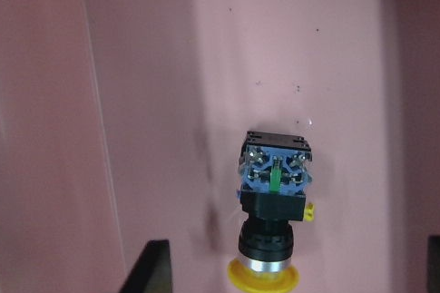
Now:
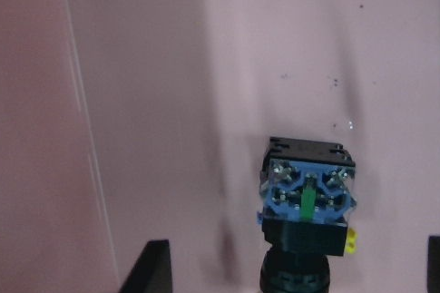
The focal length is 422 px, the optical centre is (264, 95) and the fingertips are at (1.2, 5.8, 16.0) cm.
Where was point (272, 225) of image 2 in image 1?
[248, 197]
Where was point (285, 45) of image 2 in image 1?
[259, 59]
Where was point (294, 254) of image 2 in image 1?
[264, 220]
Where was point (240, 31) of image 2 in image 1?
[224, 48]
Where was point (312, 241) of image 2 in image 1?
[278, 210]
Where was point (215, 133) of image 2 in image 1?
[204, 129]
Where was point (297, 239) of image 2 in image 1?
[266, 208]
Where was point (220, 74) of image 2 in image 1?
[207, 82]
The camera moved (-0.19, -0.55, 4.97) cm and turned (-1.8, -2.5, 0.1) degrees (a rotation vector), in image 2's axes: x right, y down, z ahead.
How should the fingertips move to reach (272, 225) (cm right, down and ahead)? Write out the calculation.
Same point in image 1: (248, 197)
Lens distortion: small
With the camera's turn undone = (248, 197) rotated by (1.8, 2.5, -0.1) degrees = (267, 183)
Parallax in y = 183 − 225 = -42 px
Pixels from centre = 183 − 95 = 88 px
Depth = (focal length × move down − pixels from centre × move ahead) / parallax = (422 × (-0.55) − 88 × 4.97) / (-42) = (-232.1 − 437.36) / (-42) = -669.46 / (-42) = 15.9 cm
Right of the camera = (x − centre x) × depth / focal length = (272 − 264) × 15.9 / 422 = 0.3 cm
Down from the camera = (y − centre y) × depth / focal length = (225 − 95) × 15.9 / 422 = 4.9 cm
Offset = (right, down, depth) − fingertips = (0.3, 4.9, 15.9) − (1.2, 5.8, 16.0) = (-0.9, -0.9, -0.1) cm
Would closing now pinch that exact spot? yes
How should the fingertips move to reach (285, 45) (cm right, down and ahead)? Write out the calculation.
Same point in image 1: (259, 59)
Lens distortion: small
With the camera's turn undone = (259, 59) rotated by (1.8, 2.5, -0.1) degrees = (277, 46)
Parallax in x = 277 − 285 = -8 px, too small to triangulate
Estimated depth ≈ 17.8 cm
Right of the camera = (x − centre x) × depth / focal length = (285 − 264) × 17.8 / 422 = 0.9 cm
Down from the camera = (y − centre y) × depth / focal length = (45 − 95) × 17.8 / 422 = -2.1 cm
Offset = (right, down, depth) − fingertips = (0.9, -2.1, 17.8) − (1.2, 5.8, 16.0) = (-0.3, -7.9, 1.8) cm
Would closing now pinch that exact spot? no
